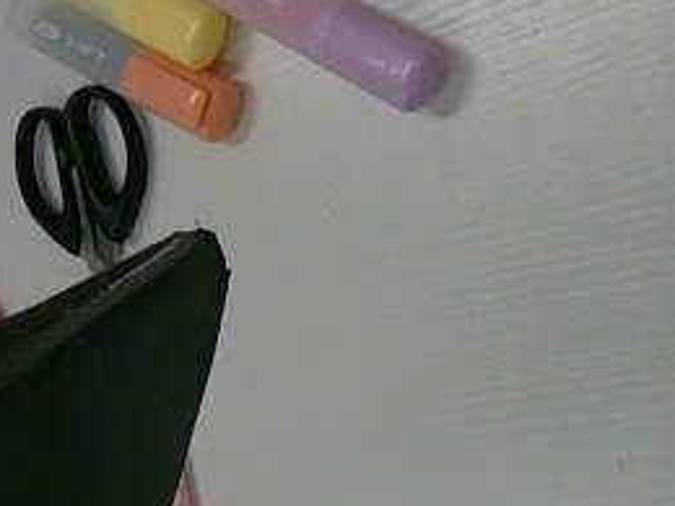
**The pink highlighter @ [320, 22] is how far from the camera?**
It's about 33.9 centimetres away.

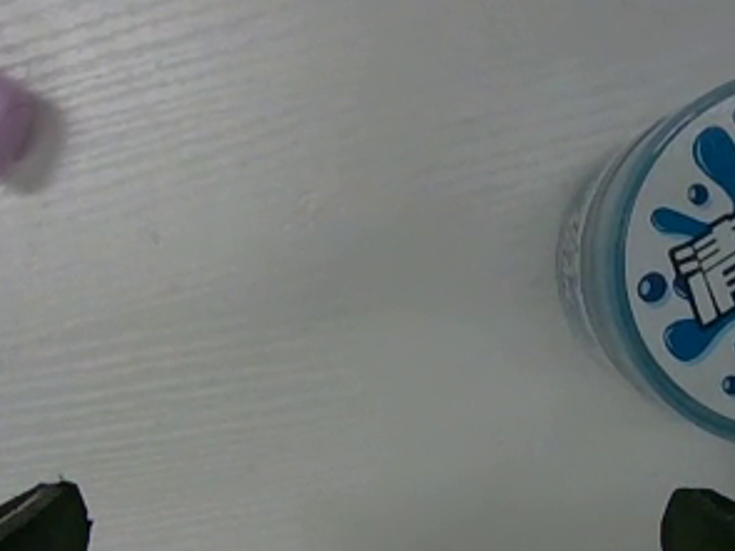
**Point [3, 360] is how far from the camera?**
It's about 24.2 centimetres away.

